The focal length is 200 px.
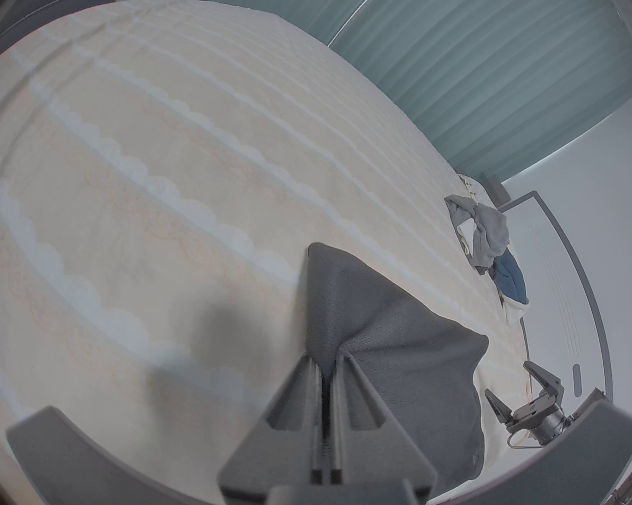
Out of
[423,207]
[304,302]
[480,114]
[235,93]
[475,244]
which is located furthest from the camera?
[480,114]

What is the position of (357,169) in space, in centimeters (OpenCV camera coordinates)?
(5.5, -11.1, 25.1)

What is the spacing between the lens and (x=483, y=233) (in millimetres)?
395

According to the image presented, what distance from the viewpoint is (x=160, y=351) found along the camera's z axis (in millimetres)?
75

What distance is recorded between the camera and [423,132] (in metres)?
1.21

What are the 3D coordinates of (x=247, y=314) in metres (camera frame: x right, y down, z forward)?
(-0.039, 0.035, 0.108)

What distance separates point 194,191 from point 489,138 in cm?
185.1

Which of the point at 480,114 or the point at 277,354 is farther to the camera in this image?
the point at 480,114

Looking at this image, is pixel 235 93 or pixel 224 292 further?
pixel 235 93

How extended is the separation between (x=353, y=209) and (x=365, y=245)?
1.68 inches

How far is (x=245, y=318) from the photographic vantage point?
0.350 ft

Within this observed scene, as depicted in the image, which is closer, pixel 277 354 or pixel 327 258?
pixel 277 354

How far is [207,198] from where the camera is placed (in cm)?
12.1

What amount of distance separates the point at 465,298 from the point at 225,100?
0.47 metres

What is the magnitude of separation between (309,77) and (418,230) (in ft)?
1.22

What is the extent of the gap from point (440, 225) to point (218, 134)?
0.42 metres

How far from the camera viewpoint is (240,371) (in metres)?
0.09

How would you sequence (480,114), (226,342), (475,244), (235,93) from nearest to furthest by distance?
1. (226,342)
2. (235,93)
3. (475,244)
4. (480,114)

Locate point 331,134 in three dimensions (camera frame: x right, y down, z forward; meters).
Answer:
(0.021, -0.166, 0.254)

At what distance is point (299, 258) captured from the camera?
145mm

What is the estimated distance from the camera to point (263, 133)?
0.18 m

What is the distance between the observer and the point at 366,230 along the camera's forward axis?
0.21 metres
